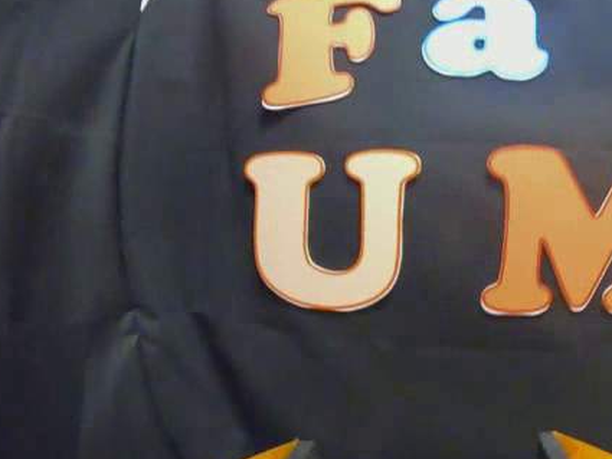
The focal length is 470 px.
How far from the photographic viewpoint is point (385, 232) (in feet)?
2.520

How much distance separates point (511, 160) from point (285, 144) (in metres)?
0.411

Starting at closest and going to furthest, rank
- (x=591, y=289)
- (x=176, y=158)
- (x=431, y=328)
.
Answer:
1. (x=591, y=289)
2. (x=431, y=328)
3. (x=176, y=158)

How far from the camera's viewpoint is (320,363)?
0.819 meters

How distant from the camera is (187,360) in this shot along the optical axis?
0.876 meters

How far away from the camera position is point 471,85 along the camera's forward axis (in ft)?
2.355

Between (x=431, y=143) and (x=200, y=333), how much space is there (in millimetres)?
609

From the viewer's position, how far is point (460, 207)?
2.365 feet

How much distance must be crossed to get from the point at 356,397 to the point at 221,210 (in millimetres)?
480

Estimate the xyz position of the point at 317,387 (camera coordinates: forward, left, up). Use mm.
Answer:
(823, -11, -337)

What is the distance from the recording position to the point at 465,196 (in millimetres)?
717

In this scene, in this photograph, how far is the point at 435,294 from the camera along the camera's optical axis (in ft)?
2.417

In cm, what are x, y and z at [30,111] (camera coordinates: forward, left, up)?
(66.1, 48.2, 21.9)

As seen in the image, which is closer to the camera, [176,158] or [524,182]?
[524,182]

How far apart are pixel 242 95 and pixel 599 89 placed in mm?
678

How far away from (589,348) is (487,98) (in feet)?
1.698

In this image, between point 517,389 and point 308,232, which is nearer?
point 517,389

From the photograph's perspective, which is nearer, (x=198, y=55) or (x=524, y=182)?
(x=524, y=182)

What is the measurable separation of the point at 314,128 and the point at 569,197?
47.0cm

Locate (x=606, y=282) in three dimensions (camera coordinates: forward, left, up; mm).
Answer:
(619, -477, -100)

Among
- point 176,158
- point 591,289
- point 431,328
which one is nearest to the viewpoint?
point 591,289

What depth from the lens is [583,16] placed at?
63.9 centimetres

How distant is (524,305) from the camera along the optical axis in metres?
0.672
